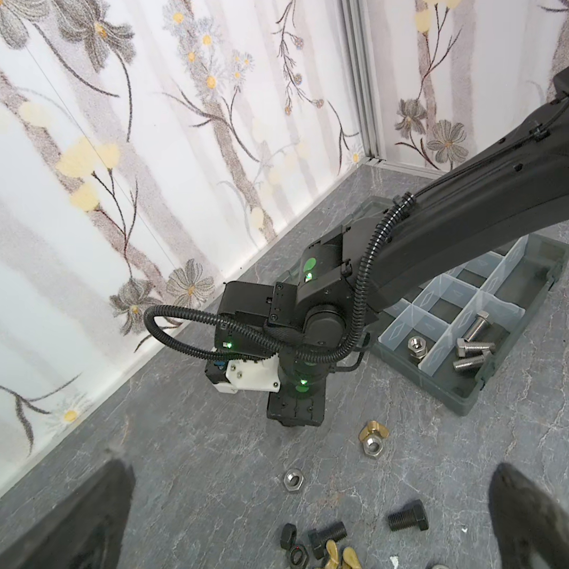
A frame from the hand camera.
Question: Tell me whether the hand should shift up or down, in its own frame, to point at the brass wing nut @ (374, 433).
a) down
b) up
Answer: a)

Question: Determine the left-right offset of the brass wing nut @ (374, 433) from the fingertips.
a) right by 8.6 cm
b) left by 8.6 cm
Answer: a)

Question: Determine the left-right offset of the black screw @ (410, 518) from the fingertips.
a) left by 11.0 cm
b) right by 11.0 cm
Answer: b)

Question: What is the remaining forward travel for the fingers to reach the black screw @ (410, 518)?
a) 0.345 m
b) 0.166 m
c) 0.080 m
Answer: b)

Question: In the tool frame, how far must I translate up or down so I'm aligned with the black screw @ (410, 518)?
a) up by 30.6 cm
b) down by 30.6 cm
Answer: b)

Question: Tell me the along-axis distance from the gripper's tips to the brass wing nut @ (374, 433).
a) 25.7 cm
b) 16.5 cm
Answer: a)

